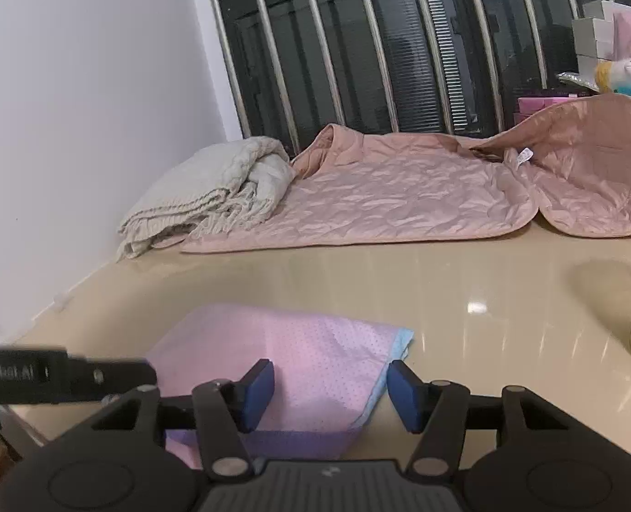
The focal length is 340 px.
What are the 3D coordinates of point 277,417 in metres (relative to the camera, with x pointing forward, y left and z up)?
(0.146, 0.019, -0.075)

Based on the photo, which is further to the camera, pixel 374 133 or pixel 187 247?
pixel 374 133

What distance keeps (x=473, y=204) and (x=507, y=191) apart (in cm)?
5.3

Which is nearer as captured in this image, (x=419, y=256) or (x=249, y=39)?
(x=419, y=256)

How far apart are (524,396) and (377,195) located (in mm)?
443

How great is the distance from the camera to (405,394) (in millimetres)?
108

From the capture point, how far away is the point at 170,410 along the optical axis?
8.3cm

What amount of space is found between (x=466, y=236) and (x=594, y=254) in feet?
0.421

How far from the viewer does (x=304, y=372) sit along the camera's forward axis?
16.9 centimetres

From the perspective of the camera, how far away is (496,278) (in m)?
0.237

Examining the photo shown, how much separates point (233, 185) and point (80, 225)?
1.087 ft

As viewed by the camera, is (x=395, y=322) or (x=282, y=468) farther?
(x=395, y=322)

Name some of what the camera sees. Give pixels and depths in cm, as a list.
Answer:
- bench [470, 276]: 24.9 cm

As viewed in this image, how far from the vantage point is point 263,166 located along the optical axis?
598 mm

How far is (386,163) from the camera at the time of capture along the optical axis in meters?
0.721

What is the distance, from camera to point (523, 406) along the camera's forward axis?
0.074 meters

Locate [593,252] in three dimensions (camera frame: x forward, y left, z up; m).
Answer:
(0.231, -0.247, 0.010)

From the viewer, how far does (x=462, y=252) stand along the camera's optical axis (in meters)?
0.290
